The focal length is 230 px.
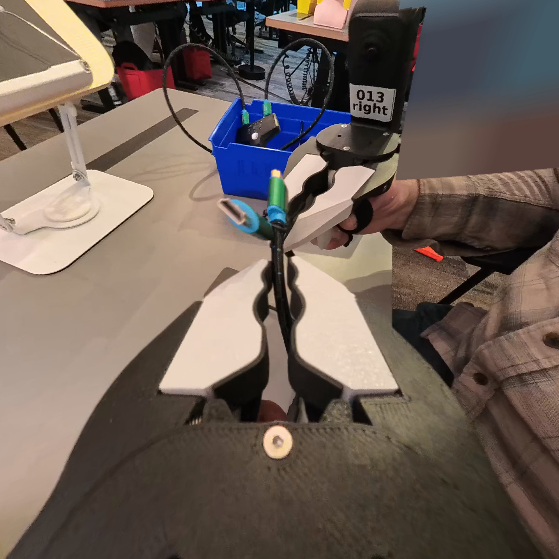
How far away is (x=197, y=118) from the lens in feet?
2.126

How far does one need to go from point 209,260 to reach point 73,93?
267 millimetres

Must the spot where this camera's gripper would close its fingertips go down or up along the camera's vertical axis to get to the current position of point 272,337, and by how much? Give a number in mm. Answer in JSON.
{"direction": "down", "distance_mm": 83}

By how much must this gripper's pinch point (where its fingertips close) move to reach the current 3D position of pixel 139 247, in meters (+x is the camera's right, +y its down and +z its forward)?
(-0.213, -0.038, 0.215)

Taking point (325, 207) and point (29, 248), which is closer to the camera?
point (325, 207)

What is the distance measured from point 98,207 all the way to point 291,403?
16.82 inches

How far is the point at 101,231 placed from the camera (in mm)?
365

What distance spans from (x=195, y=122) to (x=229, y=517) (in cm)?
78.8

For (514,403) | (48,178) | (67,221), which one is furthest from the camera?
(48,178)

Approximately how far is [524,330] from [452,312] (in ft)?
0.532

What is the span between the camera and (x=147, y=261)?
0.344 metres

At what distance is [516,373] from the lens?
0.646 ft

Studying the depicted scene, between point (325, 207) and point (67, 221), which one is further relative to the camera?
point (67, 221)

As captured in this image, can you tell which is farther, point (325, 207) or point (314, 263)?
point (314, 263)

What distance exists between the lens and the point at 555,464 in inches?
6.80

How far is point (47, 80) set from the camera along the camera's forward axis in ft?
0.858

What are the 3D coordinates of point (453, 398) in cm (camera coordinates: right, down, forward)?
(4.5, 3.1, 6.1)

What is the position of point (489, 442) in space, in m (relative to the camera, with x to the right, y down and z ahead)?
(0.196, 0.152, 0.219)

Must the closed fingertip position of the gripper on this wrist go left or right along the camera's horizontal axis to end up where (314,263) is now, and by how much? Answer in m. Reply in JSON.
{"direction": "right", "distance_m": 0.055}

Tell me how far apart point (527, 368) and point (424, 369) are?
0.207 metres

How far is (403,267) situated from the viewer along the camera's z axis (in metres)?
1.357

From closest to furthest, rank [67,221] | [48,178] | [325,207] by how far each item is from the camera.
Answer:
[325,207] → [67,221] → [48,178]

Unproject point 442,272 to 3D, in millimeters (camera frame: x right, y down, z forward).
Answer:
(948, -42, 1365)

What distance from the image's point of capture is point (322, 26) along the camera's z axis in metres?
1.361

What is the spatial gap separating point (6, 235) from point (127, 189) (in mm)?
180

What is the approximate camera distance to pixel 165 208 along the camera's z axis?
418 mm

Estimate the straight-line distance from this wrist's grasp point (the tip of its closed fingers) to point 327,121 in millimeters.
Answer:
513
